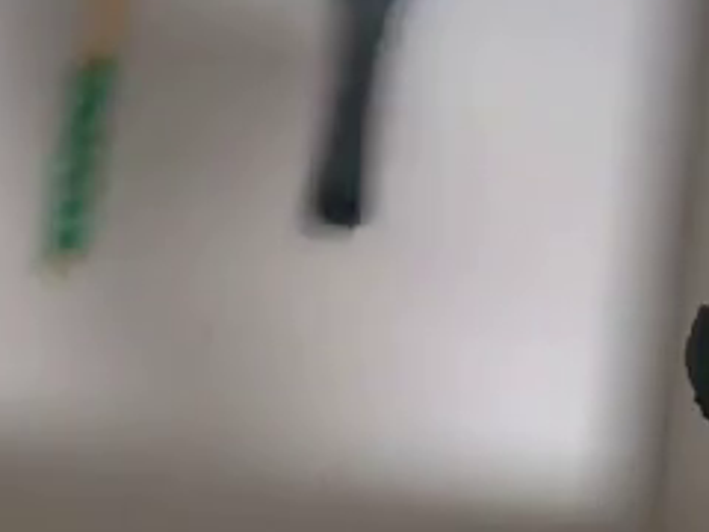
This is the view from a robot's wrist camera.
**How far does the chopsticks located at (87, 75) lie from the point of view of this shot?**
Looks like 35.0 cm.

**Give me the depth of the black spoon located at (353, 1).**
Around 36.1 cm.

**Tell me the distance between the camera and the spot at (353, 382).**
35.3 cm.

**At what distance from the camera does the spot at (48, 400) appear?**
It's roughly 33.7 cm from the lens.

